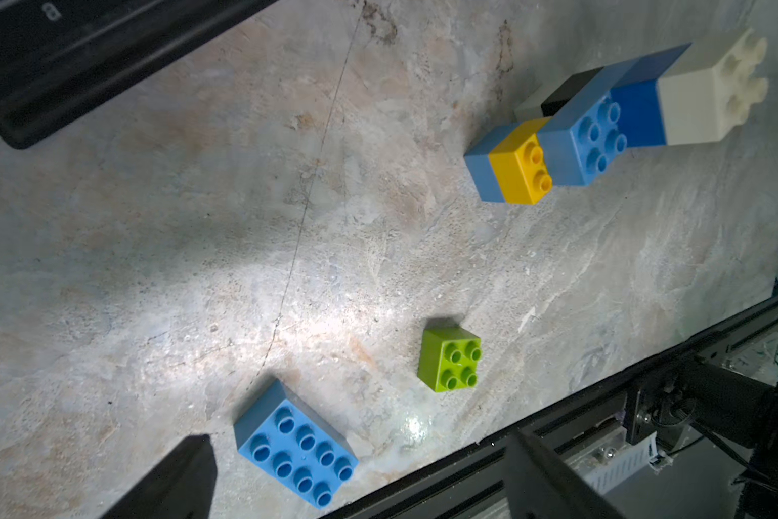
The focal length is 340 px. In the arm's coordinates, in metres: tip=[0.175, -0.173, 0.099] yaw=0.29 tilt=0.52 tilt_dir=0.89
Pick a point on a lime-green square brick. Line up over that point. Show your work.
Lime-green square brick: pixel (449, 345)
Spot straight below the gripper: (282, 329)
Gap right in the picture ≈ 0.096 m
Gap up in the picture ≈ -0.019 m
Picture right, in the arm's axes = (cos(yaw), sin(yaw)) = (cos(0.29), sin(0.29)) = (0.958, 0.286)
Picture up, in the arm's axes = (-sin(yaw), cos(yaw)) = (-0.286, 0.958)
Move = gap right × picture right + gap up × picture up = 0.096 × (0.958, 0.286) + (-0.019) × (-0.286, 0.958) = (0.097, 0.009) m
Target = tip + move = (0.175, -0.173) + (0.097, 0.009) = (0.272, -0.164) m
Distance to move = √(0.097² + 0.009²) = 0.097 m
Lined up to begin with (within 0.02 m)? 0.097 ≥ 0.02, so no
